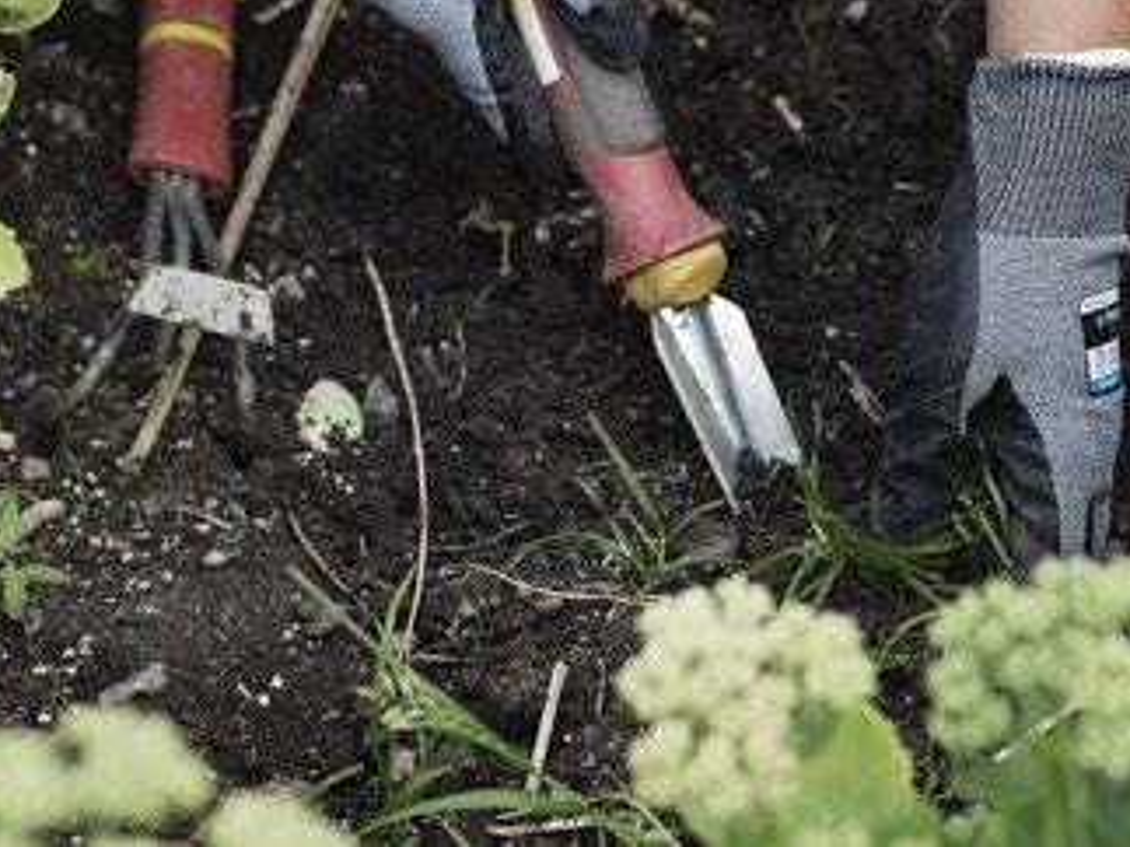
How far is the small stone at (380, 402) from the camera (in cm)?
234.2
